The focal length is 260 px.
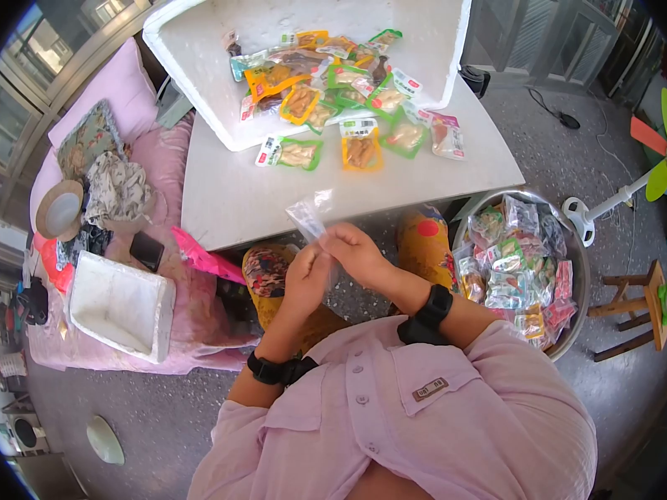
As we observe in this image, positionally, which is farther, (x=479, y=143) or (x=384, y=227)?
(x=384, y=227)

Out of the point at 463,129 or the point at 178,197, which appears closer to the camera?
the point at 463,129

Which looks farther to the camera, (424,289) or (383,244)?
(383,244)

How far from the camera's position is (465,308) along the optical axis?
12.12 inches

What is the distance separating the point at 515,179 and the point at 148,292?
2.998ft

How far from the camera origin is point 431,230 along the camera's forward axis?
18.52 inches

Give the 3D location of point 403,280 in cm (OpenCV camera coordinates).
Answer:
(9.0, 4.0, 31.7)

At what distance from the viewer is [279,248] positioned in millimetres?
555

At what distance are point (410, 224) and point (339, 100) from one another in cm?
30.4

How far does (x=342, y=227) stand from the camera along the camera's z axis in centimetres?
33.2

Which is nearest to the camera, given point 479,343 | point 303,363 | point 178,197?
point 479,343

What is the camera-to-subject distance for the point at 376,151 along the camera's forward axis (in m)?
0.492

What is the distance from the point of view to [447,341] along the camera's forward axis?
0.314m

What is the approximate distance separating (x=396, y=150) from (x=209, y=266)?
1.519 feet

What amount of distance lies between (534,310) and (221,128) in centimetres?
106.7

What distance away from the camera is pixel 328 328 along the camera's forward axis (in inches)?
19.16

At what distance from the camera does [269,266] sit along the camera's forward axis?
48.8 centimetres

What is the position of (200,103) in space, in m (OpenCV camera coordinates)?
(-0.249, -0.273, 0.370)

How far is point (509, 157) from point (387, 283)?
0.441 meters

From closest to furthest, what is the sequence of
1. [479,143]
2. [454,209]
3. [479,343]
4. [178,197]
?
1. [479,343]
2. [479,143]
3. [178,197]
4. [454,209]

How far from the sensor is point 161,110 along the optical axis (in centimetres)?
66.2

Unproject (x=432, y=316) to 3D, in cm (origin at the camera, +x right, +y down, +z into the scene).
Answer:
(12.9, 8.8, 30.8)

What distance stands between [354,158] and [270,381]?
425mm
